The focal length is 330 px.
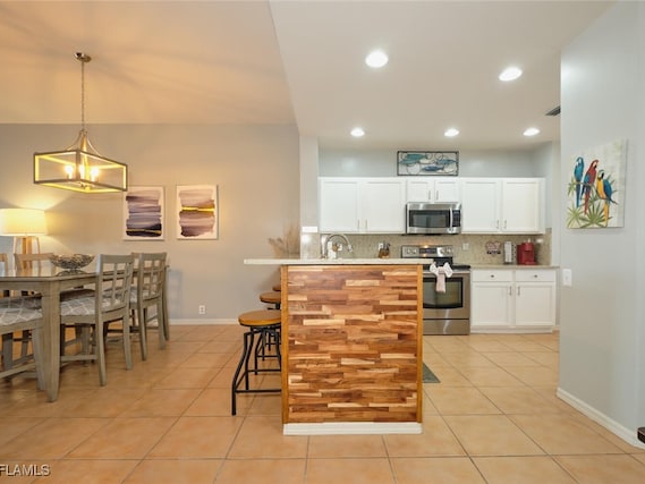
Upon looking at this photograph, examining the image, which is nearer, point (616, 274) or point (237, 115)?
point (616, 274)

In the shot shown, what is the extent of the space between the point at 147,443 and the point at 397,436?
145cm

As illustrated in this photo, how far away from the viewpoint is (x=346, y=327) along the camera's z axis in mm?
2058

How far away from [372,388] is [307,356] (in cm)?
44

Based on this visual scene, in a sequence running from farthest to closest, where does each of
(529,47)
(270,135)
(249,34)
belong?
(270,135), (249,34), (529,47)

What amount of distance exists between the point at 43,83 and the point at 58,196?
5.57 ft

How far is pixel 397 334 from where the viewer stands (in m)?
2.05

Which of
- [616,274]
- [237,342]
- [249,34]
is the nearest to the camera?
[616,274]

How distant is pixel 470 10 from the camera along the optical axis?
6.48 ft

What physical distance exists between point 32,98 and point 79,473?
173 inches

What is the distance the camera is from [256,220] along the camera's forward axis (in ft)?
15.7

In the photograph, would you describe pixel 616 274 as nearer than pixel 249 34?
Yes

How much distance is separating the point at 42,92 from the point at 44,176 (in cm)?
138

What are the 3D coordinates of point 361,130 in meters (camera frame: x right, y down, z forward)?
(0.48, -1.37, 4.11)

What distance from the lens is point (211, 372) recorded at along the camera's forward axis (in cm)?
304

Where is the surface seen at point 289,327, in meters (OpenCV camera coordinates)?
(-0.20, 0.52, 2.06)

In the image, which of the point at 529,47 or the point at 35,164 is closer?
the point at 529,47

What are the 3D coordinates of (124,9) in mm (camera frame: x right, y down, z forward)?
(-1486, -1746, 2565)

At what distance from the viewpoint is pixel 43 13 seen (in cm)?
267

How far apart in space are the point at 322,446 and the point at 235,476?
0.49m

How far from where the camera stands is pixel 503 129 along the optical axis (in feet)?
13.1

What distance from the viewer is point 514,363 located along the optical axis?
3.17 m

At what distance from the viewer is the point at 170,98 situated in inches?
158
